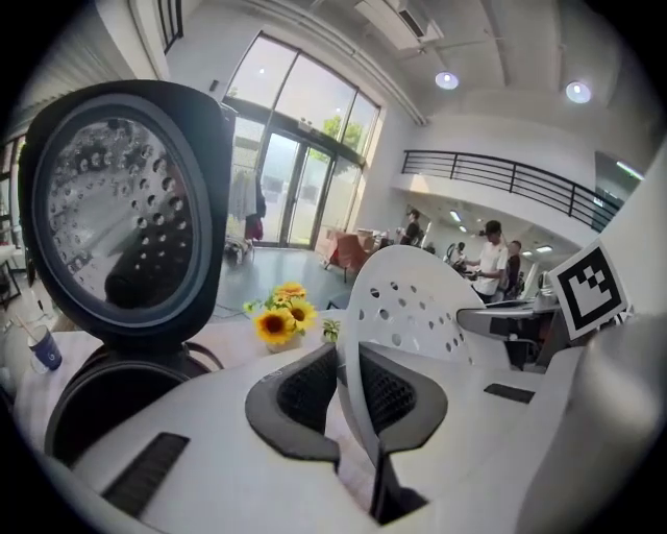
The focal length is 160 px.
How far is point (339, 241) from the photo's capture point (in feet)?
8.36

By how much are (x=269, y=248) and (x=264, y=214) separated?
0.85m

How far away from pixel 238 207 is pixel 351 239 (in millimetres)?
1884

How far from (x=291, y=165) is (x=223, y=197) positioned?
3467 millimetres

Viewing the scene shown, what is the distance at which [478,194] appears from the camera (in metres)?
2.82

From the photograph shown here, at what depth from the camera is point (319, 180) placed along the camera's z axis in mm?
3336

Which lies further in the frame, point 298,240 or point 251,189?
point 298,240

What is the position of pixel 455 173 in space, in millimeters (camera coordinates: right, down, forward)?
(3008, -2407, 3203)

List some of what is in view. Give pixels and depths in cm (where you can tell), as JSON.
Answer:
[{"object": "small cup", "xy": [39, 349]}, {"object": "sunflowers", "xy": [281, 318], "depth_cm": 34.5}, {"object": "tray", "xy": [418, 302]}]

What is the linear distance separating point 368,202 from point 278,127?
2797 millimetres

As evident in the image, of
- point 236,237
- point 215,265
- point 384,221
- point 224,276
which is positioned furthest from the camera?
point 384,221

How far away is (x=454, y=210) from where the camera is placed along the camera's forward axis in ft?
13.53

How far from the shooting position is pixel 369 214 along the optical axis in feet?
14.20

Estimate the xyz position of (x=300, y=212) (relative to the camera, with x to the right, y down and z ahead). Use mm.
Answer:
(-872, -1217, 3387)

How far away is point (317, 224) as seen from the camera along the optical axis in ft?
12.28

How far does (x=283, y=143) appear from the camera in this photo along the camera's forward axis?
2.52 metres

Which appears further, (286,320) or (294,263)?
(294,263)

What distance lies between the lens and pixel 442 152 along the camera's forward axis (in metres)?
3.32
